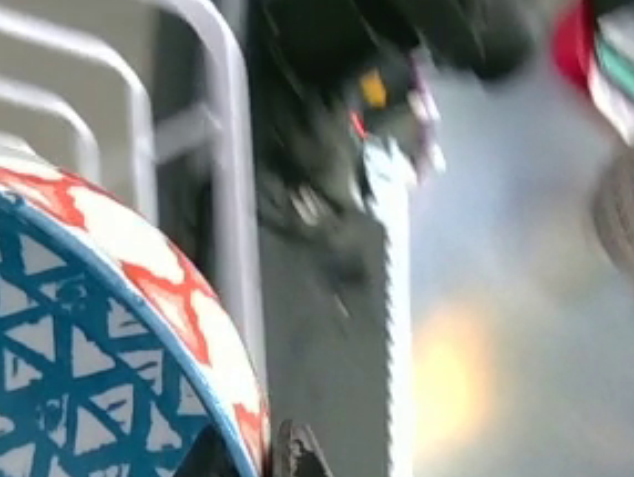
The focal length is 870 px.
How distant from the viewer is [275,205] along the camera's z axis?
414 millimetres

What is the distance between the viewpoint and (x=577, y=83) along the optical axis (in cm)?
68.0

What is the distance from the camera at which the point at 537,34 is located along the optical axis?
0.364 metres

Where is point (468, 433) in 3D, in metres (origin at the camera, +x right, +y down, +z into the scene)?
(0.084, 0.108, 0.477)

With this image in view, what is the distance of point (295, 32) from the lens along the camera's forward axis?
1.374ft

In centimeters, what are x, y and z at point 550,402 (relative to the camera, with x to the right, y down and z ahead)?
(14.6, 10.3, 54.5)

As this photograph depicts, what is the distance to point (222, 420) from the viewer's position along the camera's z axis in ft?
0.359

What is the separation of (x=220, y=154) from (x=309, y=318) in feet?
0.286

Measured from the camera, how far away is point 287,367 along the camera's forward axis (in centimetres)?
39.2

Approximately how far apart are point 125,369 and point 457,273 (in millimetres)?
366

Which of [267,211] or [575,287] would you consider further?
[575,287]

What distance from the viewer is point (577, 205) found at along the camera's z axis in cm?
64.1

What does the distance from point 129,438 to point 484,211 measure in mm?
411

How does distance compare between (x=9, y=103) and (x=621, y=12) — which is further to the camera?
(x=621, y=12)

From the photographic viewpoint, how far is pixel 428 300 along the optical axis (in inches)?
19.12

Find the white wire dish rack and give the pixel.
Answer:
(218, 89)

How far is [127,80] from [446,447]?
0.249m

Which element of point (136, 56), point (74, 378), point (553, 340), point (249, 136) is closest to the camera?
point (74, 378)
